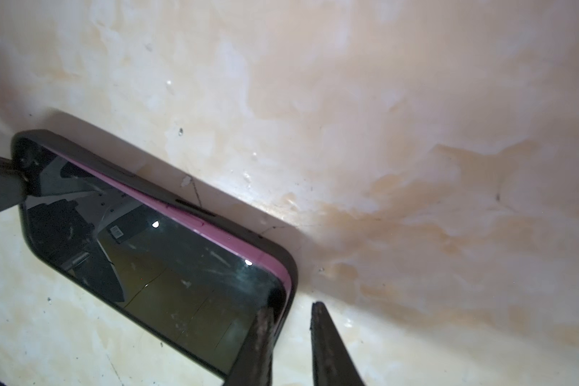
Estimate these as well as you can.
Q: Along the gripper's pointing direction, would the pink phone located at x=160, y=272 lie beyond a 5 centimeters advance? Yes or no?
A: No.
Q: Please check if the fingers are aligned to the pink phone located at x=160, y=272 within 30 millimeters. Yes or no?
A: No.
